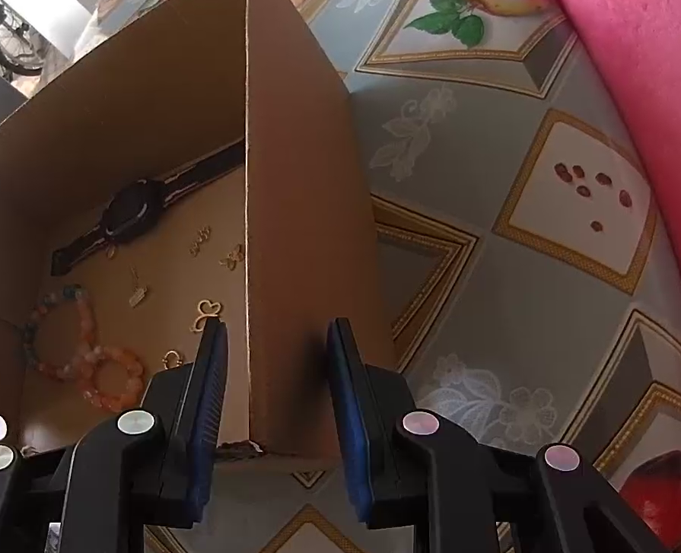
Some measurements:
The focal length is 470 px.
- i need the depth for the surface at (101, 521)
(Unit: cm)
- Roughly 5.1cm.
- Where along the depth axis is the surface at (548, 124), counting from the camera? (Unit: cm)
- Roughly 17.8cm.
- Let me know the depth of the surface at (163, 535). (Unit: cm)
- Roughly 19.6cm.
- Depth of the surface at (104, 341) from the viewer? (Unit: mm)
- Roughly 258mm.
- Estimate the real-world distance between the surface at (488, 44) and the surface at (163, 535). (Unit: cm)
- Roughly 29.4cm.
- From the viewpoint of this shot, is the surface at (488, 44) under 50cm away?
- Yes.
